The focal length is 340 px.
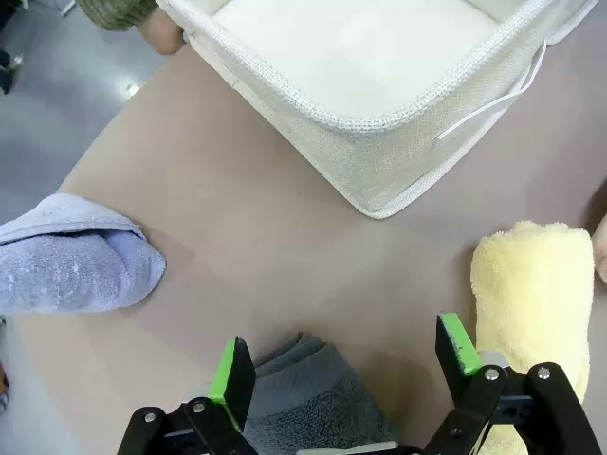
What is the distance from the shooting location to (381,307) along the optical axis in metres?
0.240

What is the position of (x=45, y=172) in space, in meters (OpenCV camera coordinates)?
(-1.502, -0.343, 1.597)

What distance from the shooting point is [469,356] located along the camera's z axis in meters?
0.098

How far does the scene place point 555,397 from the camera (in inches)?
2.75

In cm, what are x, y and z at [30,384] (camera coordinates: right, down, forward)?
(-36.4, 20.6, 32.4)

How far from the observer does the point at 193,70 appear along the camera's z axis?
304 mm

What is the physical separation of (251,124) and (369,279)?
0.159 m

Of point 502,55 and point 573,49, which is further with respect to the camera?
point 573,49

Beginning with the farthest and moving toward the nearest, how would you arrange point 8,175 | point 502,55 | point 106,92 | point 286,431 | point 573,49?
point 8,175 > point 106,92 > point 573,49 > point 286,431 > point 502,55

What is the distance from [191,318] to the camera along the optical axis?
0.274 metres

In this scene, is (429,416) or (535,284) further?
(429,416)

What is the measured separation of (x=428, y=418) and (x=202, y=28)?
28.8cm

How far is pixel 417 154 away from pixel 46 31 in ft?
10.524

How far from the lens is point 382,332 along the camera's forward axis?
0.238 metres

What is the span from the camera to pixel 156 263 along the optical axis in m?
0.274

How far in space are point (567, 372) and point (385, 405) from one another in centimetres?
13.6

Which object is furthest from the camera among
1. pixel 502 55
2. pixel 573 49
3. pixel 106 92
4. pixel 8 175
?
pixel 8 175

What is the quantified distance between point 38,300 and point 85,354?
0.174m

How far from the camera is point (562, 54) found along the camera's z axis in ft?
0.719

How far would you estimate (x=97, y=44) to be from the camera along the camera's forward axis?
164.3 cm

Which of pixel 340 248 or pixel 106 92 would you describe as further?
pixel 106 92

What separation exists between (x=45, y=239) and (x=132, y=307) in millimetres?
130

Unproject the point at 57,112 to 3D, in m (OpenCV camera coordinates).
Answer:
(-1.502, -0.734, 1.646)
